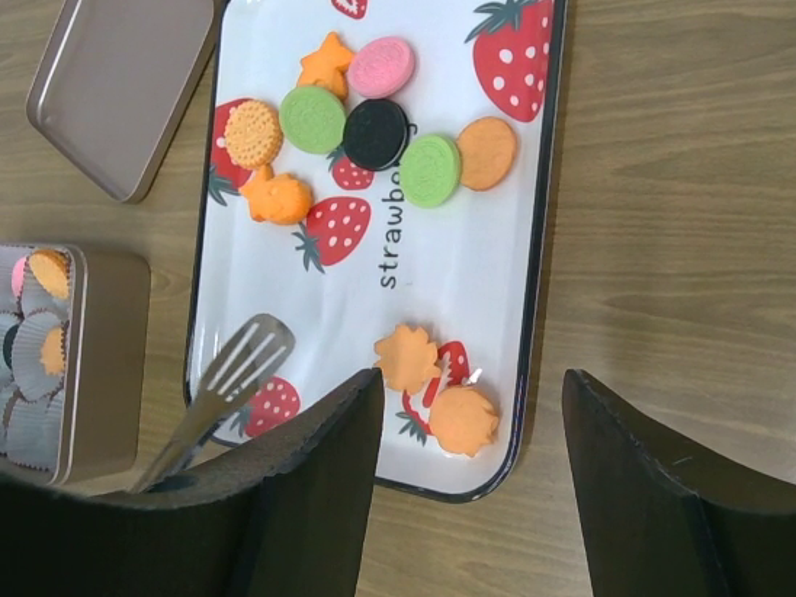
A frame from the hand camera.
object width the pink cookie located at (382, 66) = 5 centimetres
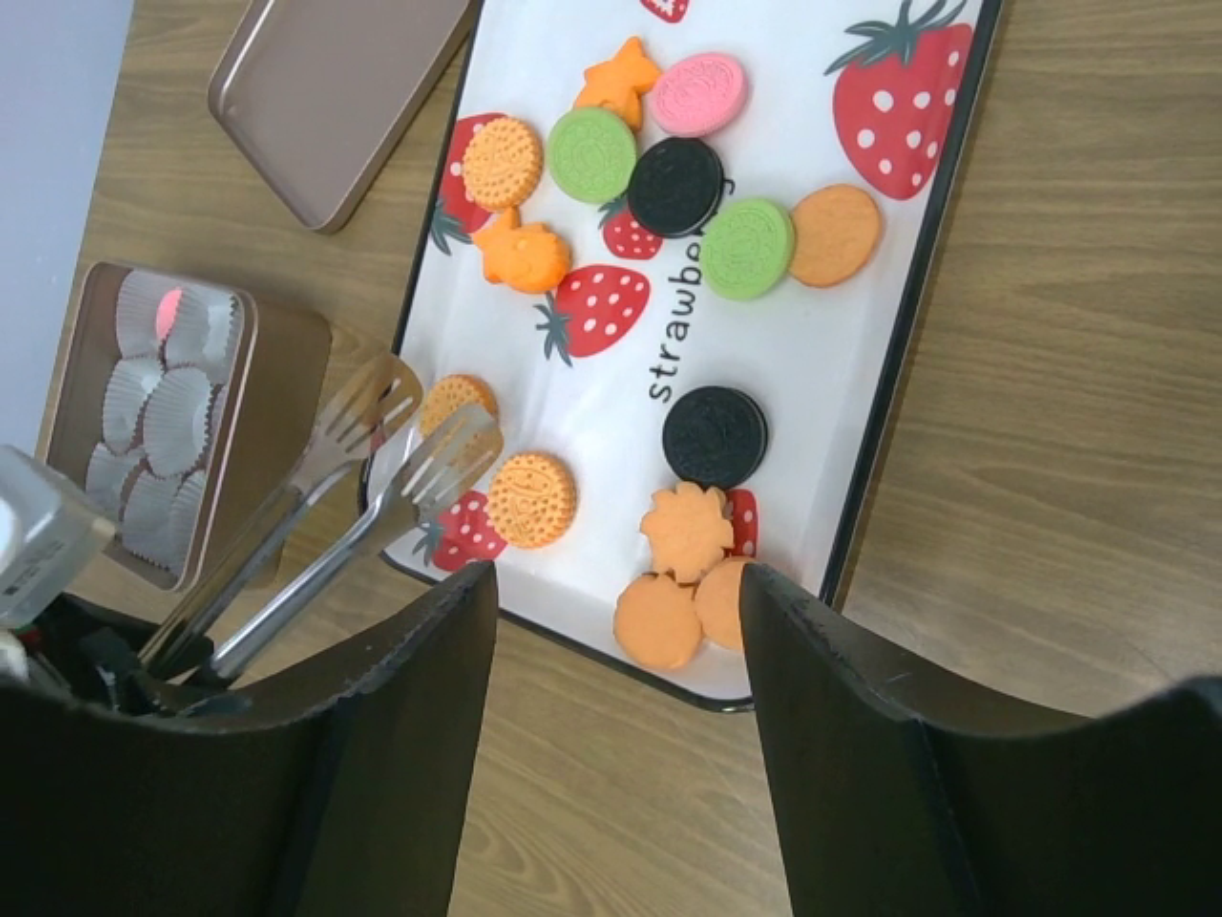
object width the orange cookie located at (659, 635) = 4 centimetres
